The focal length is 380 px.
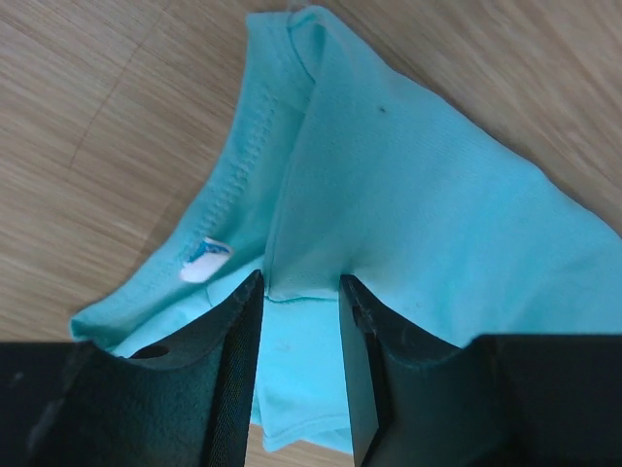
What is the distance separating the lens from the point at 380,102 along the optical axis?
0.417ft

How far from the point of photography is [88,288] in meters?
0.182

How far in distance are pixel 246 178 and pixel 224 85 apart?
34 millimetres

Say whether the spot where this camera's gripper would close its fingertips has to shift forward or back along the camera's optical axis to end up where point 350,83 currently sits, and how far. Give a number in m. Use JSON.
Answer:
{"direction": "back", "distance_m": 0.026}

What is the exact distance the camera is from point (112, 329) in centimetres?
19.0

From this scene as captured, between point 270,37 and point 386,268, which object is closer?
point 270,37

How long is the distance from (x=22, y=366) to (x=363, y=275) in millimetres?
140

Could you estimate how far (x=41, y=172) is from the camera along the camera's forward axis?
0.145 metres

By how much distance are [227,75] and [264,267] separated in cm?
7.4

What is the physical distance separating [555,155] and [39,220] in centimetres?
21.0

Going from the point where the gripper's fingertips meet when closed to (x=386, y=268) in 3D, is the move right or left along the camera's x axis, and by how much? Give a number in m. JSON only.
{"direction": "right", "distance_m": 0.035}

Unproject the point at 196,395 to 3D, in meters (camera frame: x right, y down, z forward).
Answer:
(-0.018, 0.025, 0.060)

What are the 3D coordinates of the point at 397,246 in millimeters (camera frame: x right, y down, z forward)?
(36, 5, 160)

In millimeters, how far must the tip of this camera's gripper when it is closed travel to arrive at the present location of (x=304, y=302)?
24

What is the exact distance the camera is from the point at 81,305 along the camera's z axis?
0.619 ft

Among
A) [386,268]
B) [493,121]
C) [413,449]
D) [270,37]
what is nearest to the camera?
[413,449]

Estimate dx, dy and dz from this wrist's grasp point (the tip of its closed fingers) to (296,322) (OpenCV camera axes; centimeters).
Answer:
(-0.4, 2.3, 3.1)

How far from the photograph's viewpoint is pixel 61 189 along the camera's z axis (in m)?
0.149

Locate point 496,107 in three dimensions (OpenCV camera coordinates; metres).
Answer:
(0.066, -0.046, 0.135)

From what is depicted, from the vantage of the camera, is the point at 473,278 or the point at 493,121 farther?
the point at 473,278

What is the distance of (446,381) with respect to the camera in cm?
4.5

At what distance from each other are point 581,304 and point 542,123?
0.103 m

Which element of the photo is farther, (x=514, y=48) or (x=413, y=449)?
(x=514, y=48)

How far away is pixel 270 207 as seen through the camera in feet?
0.502

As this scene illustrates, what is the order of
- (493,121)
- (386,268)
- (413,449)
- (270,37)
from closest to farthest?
(413,449) < (270,37) < (493,121) < (386,268)

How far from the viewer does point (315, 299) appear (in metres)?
0.170
